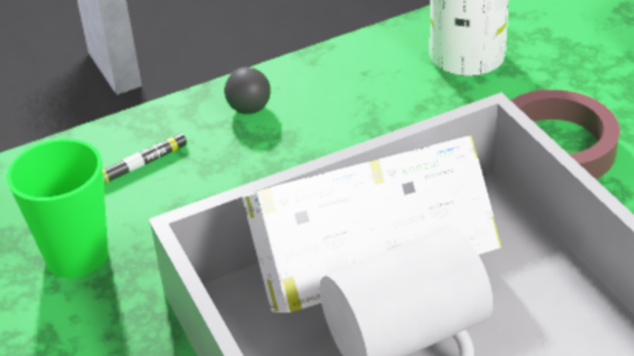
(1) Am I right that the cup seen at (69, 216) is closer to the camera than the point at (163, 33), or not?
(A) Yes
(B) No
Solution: (A) Yes
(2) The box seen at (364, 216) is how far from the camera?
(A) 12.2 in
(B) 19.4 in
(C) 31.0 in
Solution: (C) 31.0 in
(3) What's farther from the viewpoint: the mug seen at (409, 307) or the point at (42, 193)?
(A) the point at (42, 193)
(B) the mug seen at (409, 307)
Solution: (A) the point at (42, 193)
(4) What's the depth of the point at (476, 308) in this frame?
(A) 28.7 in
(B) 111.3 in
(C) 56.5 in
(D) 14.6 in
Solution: (A) 28.7 in
